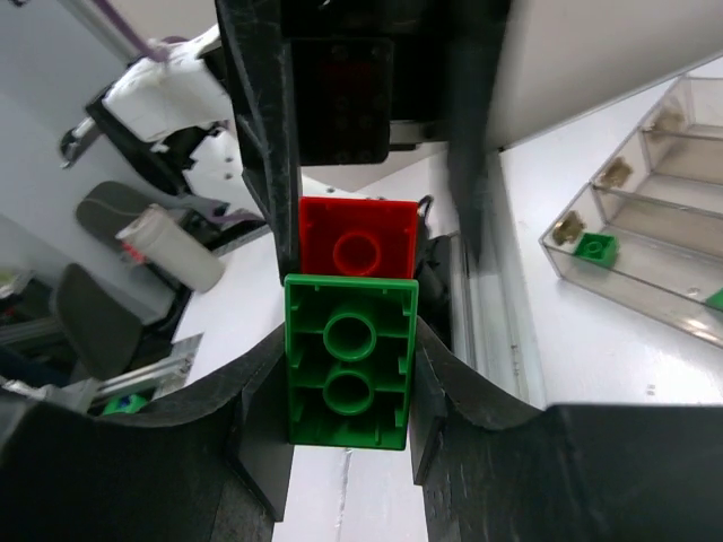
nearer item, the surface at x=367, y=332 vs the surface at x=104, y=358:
the surface at x=367, y=332
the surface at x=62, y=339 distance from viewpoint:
214.5 cm
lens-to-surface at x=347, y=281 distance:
10.7 cm
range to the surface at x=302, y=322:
11.4 cm
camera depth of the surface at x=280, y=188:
12.3 cm
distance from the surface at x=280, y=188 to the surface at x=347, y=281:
3.6 cm
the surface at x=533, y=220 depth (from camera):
53.7 cm
